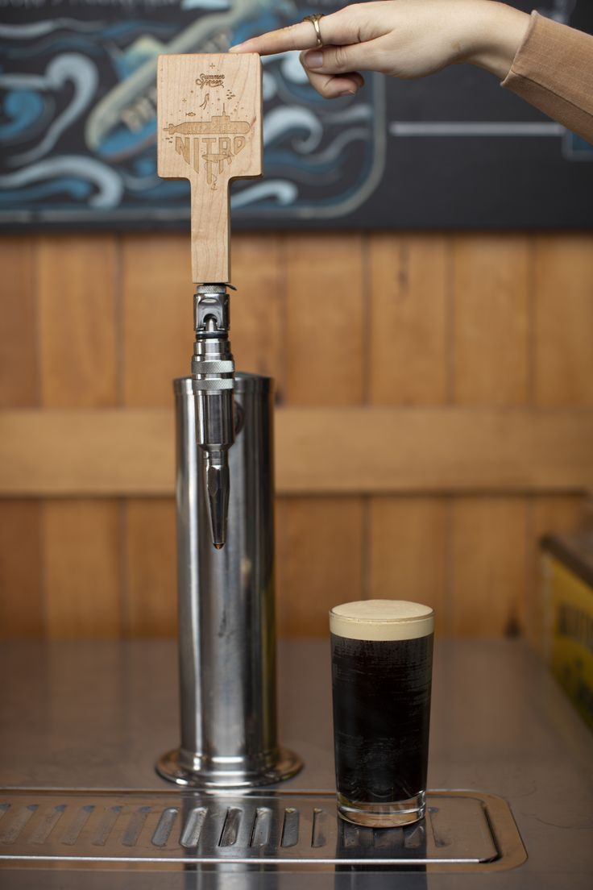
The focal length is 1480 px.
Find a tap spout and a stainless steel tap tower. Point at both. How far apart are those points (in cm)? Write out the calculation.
Tap spout: pixel (214, 400), depth ~ 105.2 cm
Stainless steel tap tower: pixel (221, 448), depth ~ 105.6 cm
Gap across the image ~ 3.5 cm
Depth gap = 105.6 - 105.2 = 0.4 cm
Distance = sqrt(gap across the image**2 + depth gap**2) = sqrt(3.5**2 + 0.4**2) = 3.5 cm
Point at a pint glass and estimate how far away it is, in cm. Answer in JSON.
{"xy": [381, 709], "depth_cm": 102.9}
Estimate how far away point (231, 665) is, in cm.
111.8
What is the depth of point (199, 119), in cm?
107.1
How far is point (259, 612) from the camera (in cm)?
112.9
